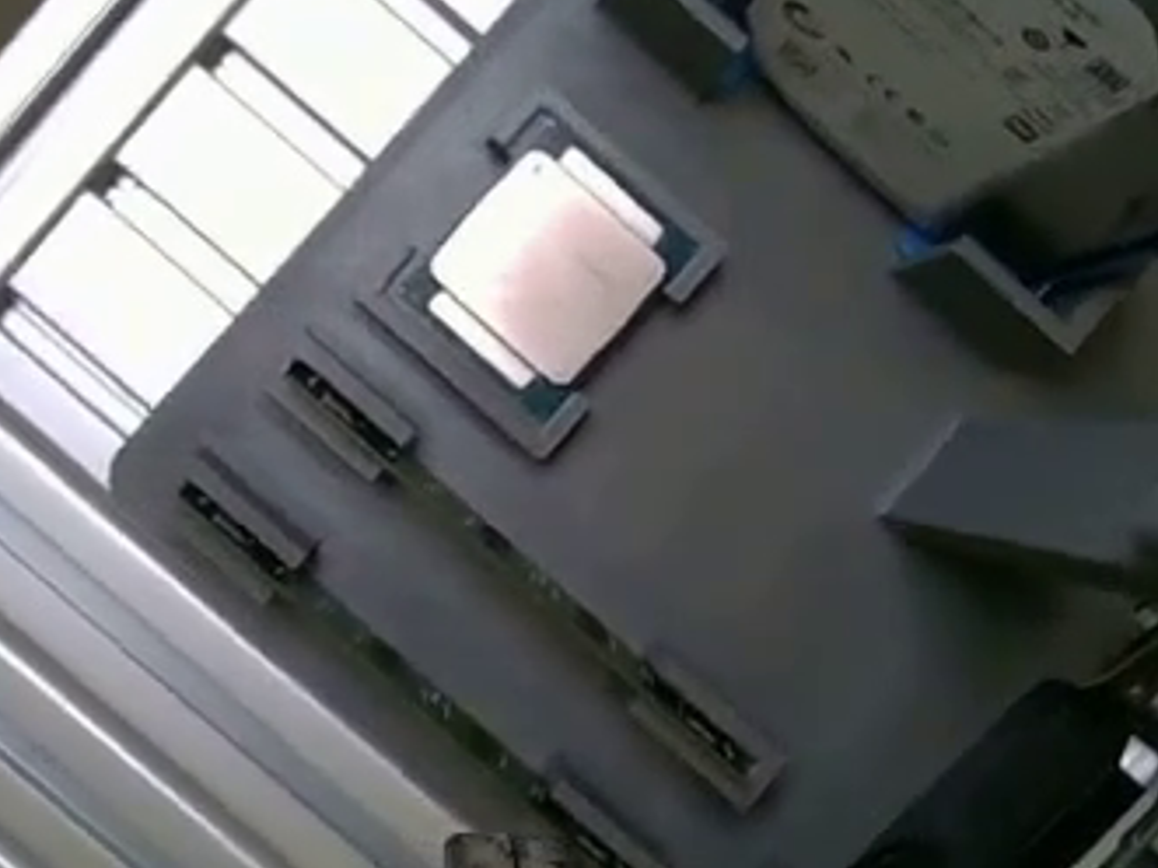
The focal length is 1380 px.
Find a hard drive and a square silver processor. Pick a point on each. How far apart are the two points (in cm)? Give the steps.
Hard drive: at (1068, 29), depth ≈ 21.5 cm
Square silver processor: at (554, 260), depth ≈ 30.8 cm
Gap in the image plane ≈ 7.4 cm
Depth gap = 30.8 - 21.5 = 9.3 cm
Distance = √(gap in the image plane² + depth gap²) = √(7.4² + 9.3²) = 11.9 cm
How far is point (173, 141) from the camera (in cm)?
33.1
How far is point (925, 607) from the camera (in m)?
0.32
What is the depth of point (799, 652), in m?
0.32
